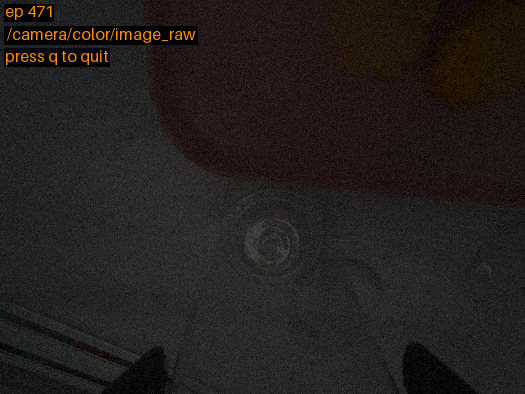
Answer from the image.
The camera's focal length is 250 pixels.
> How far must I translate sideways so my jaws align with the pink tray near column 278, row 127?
Left: 0.4 cm.
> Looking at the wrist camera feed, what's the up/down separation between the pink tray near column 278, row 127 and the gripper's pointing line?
Up: 7.0 cm.
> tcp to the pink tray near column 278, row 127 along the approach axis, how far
Roughly 6.7 cm.
